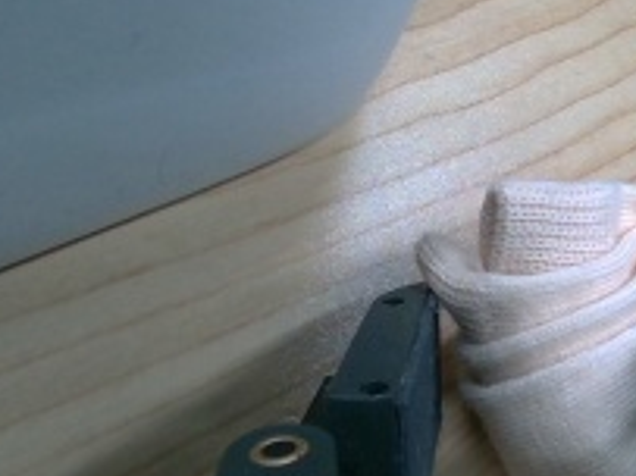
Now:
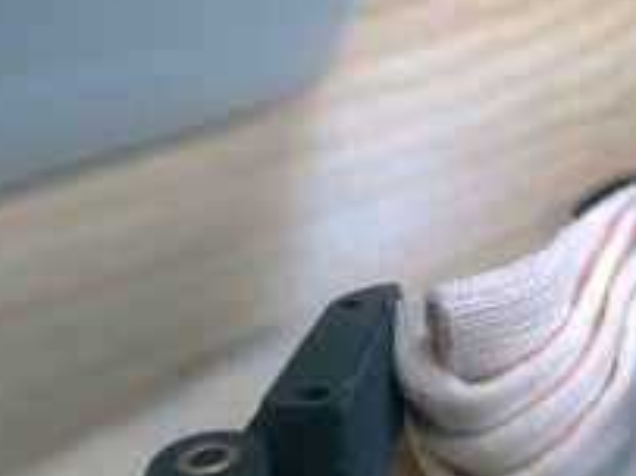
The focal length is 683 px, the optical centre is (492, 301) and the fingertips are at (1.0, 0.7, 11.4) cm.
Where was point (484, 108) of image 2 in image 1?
[539, 130]
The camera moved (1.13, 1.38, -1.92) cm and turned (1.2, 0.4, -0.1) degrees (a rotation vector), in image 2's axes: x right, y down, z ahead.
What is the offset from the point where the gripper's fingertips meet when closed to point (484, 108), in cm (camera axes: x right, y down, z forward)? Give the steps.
In image 1: (539, 130)
Lens distortion: small
Without the rotation = (539, 130) rotated by (-1.2, -0.4, 0.1) degrees = (534, 145)
Shift in x = 534 - 484 = 50 px
Pixels from centre = 534 - 492 = 42 px
Depth = (focal length * move right - pixels from centre * move ahead) / shift = (683 * 1.13 - 42 * (-1.92)) / 50 = (771.79 - (-80.64)) / 50 = 852.43 / 50 = 17.0 cm
Right of the camera = (x - centre x) * depth / focal length = (484 - 492) * 17.0 / 683 = -0.2 cm
Down from the camera = (y - centre y) * depth / focal length = (108 - 301) * 17.0 / 683 = -4.8 cm
From the fingertips = (right, down, depth) - fingertips = (-0.2, -4.8, 17.0) - (1.0, 0.7, 11.4) = (-1.2, -5.5, 5.6) cm
Between the fingers? no
